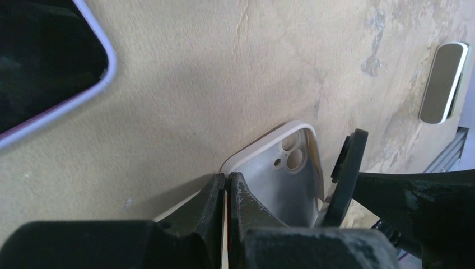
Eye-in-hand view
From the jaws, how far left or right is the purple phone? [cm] 5.7 centimeters to the left
